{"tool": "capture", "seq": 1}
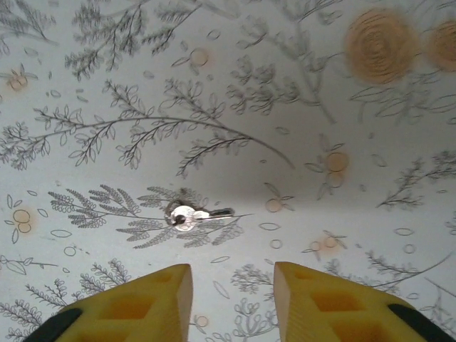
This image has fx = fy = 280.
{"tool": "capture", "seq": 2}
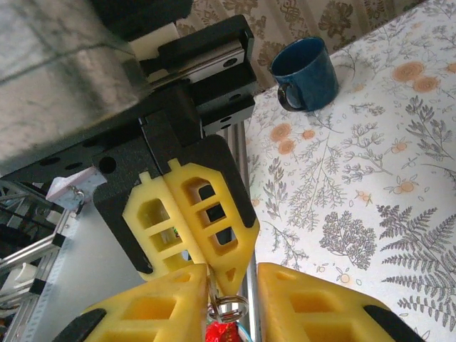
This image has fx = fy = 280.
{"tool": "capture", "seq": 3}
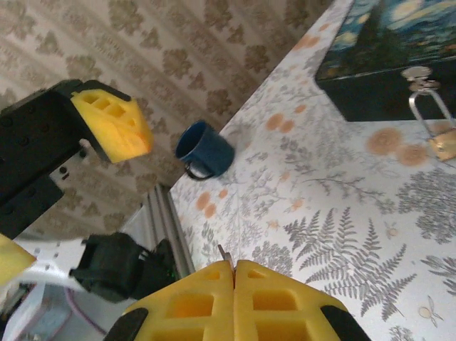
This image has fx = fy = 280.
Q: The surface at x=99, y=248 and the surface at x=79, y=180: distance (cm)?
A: 33.2 cm
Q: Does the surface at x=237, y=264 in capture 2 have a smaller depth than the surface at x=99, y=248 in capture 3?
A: yep
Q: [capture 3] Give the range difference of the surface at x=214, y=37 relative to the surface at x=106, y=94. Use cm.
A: 44.2 cm
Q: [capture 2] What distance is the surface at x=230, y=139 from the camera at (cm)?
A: 54.6 cm
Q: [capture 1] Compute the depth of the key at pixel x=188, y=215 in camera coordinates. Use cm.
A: 15.6 cm
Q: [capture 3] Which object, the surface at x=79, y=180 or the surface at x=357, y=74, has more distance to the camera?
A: the surface at x=79, y=180
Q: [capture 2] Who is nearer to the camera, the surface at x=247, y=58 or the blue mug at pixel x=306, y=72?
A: the surface at x=247, y=58
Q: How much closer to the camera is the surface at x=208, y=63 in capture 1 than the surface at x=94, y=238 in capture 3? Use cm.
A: 26.5 cm
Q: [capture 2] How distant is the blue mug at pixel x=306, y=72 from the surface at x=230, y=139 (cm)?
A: 20.1 cm
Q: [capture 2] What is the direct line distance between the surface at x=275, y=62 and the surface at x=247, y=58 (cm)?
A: 37.6 cm
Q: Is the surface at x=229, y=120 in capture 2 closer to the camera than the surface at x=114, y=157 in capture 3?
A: yep
